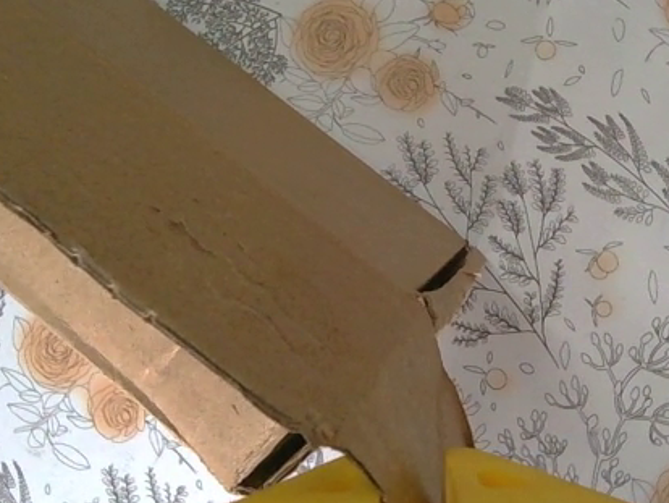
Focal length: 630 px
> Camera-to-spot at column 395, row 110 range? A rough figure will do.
About 29 cm.
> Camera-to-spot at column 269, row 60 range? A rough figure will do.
About 30 cm.
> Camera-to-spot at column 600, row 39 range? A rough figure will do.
About 27 cm.
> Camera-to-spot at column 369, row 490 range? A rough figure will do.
About 8 cm.
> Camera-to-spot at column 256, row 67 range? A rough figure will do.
About 30 cm.
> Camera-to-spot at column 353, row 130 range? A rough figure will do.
About 29 cm.
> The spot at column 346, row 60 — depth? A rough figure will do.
About 30 cm.
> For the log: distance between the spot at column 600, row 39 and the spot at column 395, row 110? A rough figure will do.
About 10 cm.
